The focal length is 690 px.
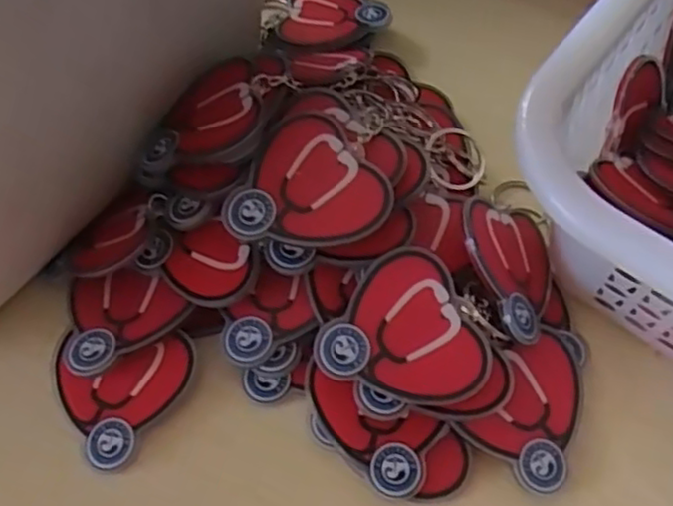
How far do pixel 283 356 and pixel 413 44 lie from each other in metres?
0.178

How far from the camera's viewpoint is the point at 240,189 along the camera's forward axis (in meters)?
0.240

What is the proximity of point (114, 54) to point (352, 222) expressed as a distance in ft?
0.302

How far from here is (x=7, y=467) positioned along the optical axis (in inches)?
9.23

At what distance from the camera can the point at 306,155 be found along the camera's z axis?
0.791ft

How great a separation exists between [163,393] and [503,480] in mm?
122

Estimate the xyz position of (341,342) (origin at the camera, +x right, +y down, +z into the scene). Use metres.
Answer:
(0.002, 0.029, 0.226)

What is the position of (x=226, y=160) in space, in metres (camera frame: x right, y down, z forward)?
(-0.039, -0.033, 0.243)

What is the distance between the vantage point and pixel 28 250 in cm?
24.6

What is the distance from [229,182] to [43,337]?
0.090 meters

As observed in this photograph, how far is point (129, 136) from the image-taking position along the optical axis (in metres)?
0.251

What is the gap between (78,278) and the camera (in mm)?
257

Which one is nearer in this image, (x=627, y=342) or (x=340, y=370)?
(x=340, y=370)

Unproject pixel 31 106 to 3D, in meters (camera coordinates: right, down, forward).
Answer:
(-0.086, -0.042, 0.195)

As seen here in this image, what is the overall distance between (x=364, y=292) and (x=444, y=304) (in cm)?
2.7

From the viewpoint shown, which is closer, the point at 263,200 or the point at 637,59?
the point at 263,200

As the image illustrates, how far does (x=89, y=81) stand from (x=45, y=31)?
0.095ft

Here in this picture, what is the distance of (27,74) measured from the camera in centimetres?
18.6

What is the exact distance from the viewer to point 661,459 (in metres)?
0.238

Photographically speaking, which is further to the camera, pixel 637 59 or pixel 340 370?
pixel 637 59

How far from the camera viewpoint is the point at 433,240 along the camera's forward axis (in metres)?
0.250
